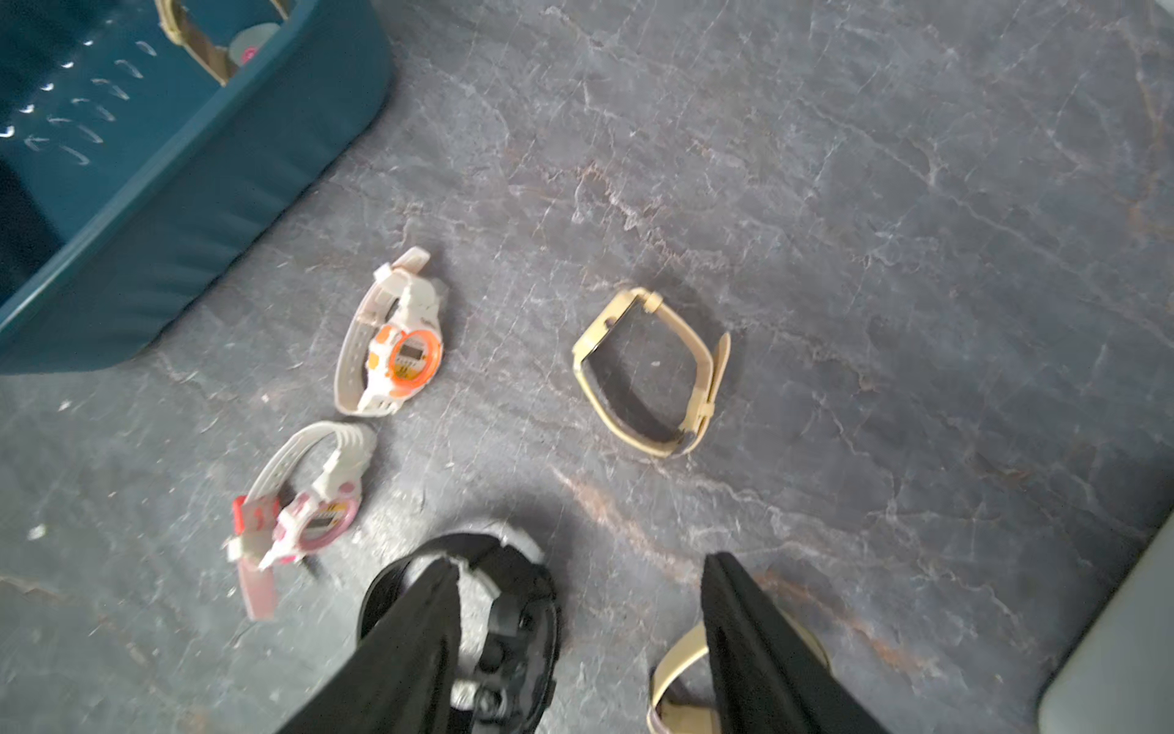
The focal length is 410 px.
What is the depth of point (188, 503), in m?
0.200
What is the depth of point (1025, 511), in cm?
17.7
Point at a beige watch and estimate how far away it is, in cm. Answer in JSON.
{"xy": [711, 363], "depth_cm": 17.3}
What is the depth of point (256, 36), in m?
0.211
